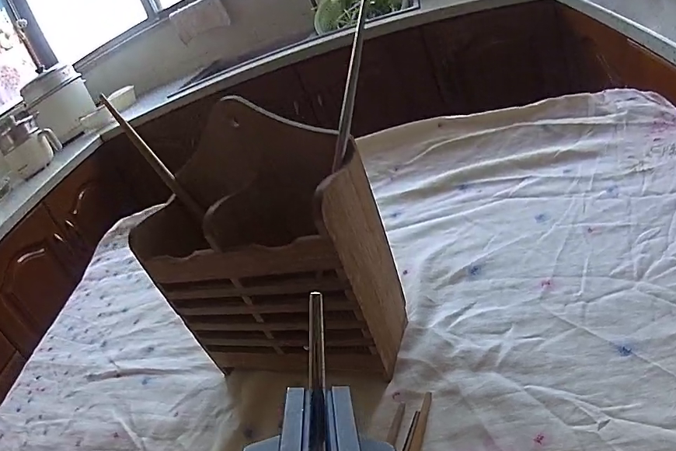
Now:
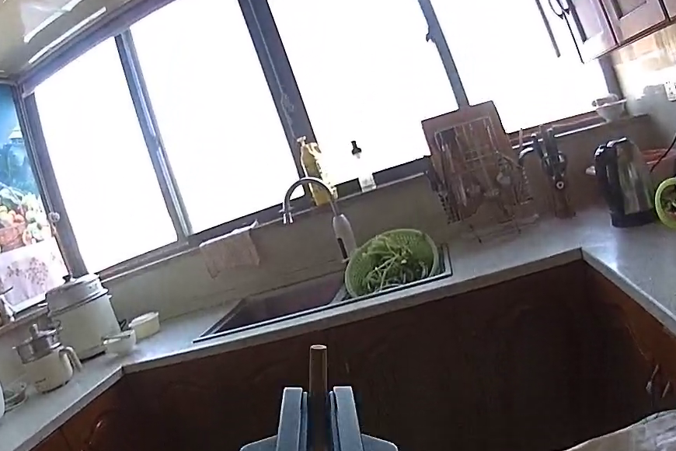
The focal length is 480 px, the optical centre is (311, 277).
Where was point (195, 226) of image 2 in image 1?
[164, 2]
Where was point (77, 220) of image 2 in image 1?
[43, 21]
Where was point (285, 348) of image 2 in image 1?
[257, 88]
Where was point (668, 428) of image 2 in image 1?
[629, 97]
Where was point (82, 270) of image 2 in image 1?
[54, 61]
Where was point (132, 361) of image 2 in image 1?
[109, 128]
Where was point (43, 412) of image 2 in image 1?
[27, 194]
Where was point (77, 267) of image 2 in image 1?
[48, 61]
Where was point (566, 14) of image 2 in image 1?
out of view
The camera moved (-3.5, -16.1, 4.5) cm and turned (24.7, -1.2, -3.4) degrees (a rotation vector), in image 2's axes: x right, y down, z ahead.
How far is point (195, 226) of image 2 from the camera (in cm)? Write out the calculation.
Match in image 1: (164, 2)
Lens distortion: too large to triangulate
Depth ≈ 215.2 cm
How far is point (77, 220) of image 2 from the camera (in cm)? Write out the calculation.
Match in image 1: (43, 21)
Lens distortion: too large to triangulate
Depth ≈ 227.9 cm
